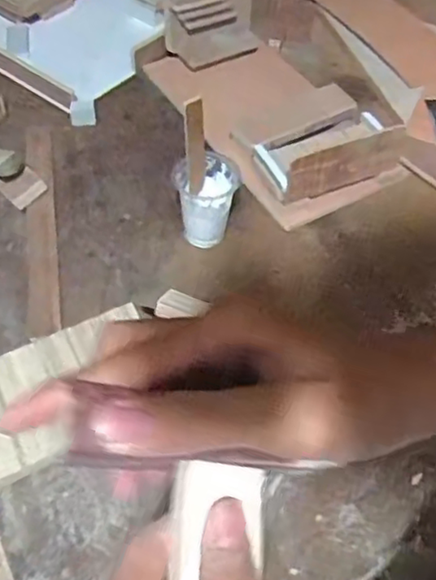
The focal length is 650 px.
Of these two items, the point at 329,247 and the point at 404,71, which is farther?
the point at 404,71

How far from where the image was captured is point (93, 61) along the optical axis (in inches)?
38.85

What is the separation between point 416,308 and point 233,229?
218 millimetres

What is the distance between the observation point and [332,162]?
721 mm

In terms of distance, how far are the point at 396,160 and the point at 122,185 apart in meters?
0.331

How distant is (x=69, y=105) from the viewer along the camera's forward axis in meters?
0.848

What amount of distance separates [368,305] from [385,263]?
0.059 metres

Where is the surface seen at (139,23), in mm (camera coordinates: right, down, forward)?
(-124, -423, 1000)

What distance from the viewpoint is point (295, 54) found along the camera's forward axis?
3.090 feet

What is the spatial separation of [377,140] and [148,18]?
47.3 cm

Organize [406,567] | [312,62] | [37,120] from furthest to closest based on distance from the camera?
1. [312,62]
2. [37,120]
3. [406,567]

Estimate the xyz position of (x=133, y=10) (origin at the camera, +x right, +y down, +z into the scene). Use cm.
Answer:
(-13.3, -44.4, 100.0)

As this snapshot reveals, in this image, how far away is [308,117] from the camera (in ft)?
2.820

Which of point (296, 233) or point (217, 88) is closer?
point (296, 233)

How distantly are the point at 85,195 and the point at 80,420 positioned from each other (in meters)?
0.590

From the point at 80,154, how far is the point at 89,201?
8.0 cm

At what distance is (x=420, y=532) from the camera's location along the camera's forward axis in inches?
21.52

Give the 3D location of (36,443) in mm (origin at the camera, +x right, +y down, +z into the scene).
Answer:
(-159, 132, 580)

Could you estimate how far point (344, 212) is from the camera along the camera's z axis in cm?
74.9

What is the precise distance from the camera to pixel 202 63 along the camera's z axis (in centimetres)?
90.6

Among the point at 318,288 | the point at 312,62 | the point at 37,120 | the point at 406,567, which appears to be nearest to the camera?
the point at 406,567

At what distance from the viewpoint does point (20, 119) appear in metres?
0.853
